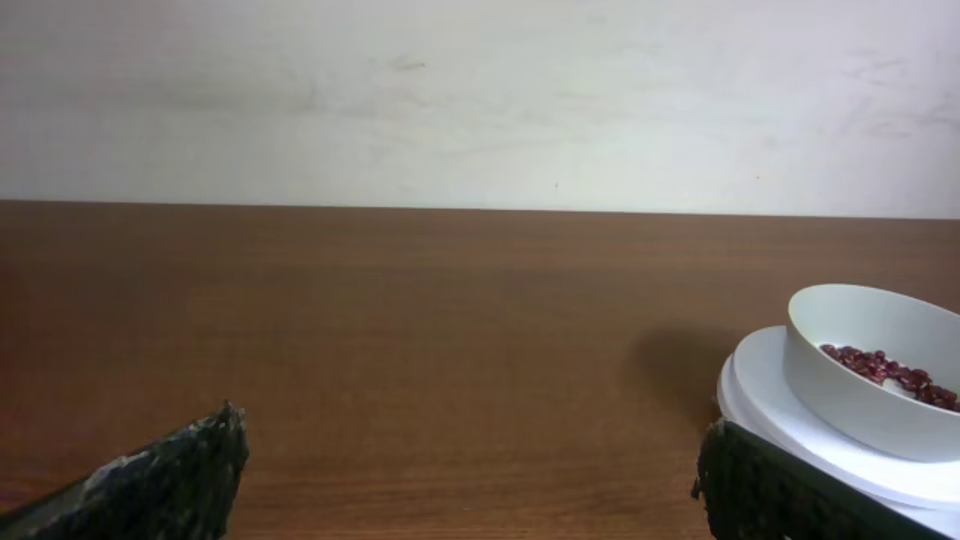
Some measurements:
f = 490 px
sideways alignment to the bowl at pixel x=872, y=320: 263 mm right
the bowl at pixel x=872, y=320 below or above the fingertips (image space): above
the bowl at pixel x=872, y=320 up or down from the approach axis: down
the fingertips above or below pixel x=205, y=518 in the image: above
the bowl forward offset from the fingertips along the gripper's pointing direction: 206 mm
